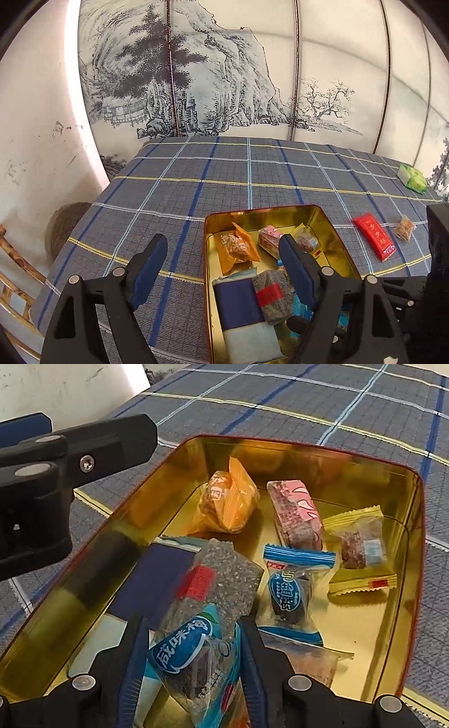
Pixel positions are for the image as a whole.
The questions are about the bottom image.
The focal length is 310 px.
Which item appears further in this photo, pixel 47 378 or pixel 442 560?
pixel 47 378

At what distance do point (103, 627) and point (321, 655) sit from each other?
0.402ft

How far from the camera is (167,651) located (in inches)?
3.95

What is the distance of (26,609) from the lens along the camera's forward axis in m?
0.213

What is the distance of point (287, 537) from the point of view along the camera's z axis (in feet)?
0.586

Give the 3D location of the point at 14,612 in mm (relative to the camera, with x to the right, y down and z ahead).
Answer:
(-174, 57, 214)

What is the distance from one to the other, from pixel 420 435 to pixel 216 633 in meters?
0.305

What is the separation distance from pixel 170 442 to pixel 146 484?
149 millimetres

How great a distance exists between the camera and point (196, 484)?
0.856 feet

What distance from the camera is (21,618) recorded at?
208 millimetres

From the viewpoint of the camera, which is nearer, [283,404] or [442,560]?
[442,560]

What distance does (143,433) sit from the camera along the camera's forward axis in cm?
10.4

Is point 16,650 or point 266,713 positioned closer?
point 266,713

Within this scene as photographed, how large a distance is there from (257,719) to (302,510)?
0.134 metres

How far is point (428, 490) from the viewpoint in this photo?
0.218 metres

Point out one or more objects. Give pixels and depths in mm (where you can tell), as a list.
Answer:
- blue-and-clear snack packet (189,655)
- gold tin (409,524)
- pink pack (295,514): 182 mm
- red label (194,583): 154 mm
- orange pack (229,504): 198 mm

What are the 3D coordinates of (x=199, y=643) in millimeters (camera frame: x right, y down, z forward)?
(-8, 32, 100)

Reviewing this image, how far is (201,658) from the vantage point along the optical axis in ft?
0.320
